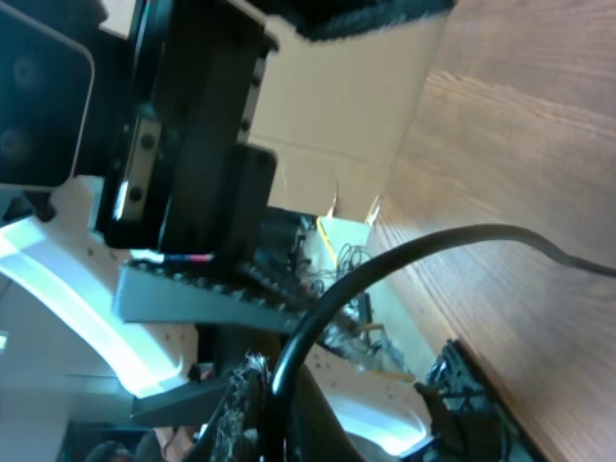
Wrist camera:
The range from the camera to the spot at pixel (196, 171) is 16.3 cm.
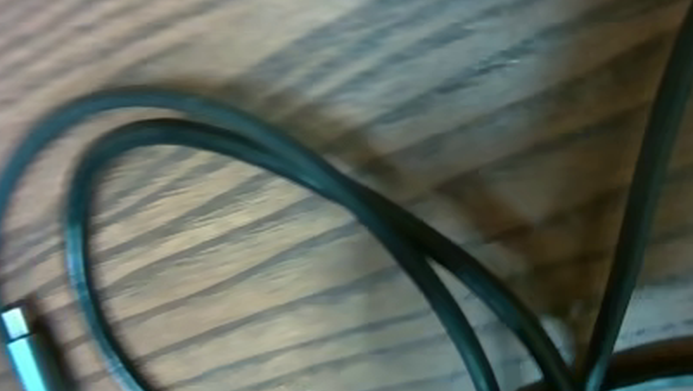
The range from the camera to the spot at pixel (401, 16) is 9.5 cm.
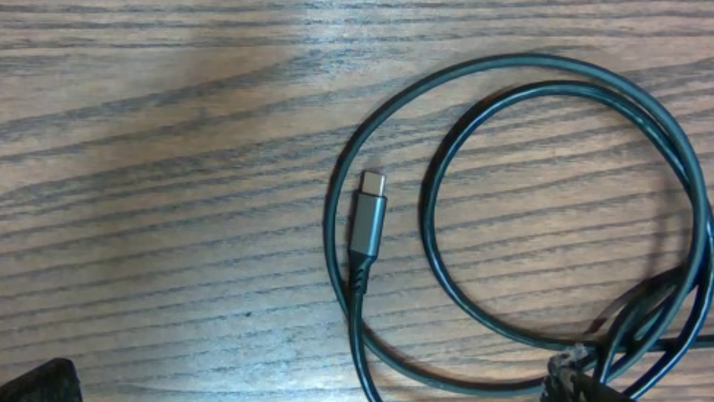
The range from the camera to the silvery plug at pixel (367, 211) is 16.3 cm.
